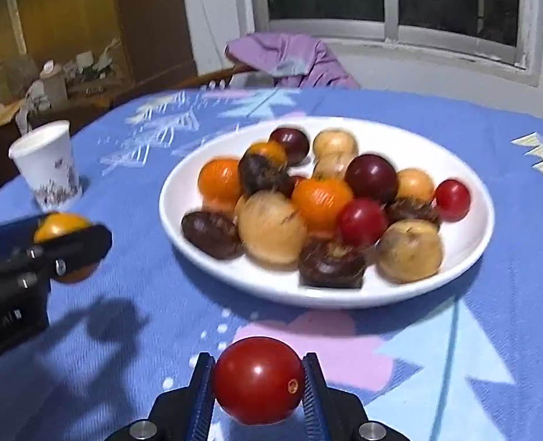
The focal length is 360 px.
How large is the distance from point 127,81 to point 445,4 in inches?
48.23

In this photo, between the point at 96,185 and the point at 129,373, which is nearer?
the point at 129,373

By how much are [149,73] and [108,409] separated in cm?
128.1

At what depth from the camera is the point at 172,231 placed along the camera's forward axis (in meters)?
0.222

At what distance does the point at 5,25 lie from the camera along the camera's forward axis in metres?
1.213

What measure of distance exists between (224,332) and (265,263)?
0.055m

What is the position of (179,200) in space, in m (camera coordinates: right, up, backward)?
(-0.072, 0.017, -0.276)

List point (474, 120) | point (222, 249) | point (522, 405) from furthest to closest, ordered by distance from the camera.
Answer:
point (474, 120) → point (222, 249) → point (522, 405)

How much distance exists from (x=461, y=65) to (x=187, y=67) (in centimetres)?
107.9

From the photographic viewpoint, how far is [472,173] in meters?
0.271

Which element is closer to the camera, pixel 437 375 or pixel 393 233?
pixel 437 375

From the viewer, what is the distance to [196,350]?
194 mm

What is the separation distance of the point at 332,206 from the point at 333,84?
81.8 centimetres

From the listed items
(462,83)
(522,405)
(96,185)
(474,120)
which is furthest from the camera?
(462,83)

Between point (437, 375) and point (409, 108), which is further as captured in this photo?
point (409, 108)

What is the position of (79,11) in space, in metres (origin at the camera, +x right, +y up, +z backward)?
(-0.753, 0.887, -1.119)

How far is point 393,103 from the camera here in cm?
49.7

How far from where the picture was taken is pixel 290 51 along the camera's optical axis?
41.13 inches

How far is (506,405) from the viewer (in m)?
0.143

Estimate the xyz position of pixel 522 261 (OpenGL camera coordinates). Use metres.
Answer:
(0.199, -0.024, -0.231)

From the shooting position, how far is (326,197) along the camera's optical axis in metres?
0.236

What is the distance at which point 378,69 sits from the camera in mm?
1237

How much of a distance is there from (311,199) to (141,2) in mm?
1222
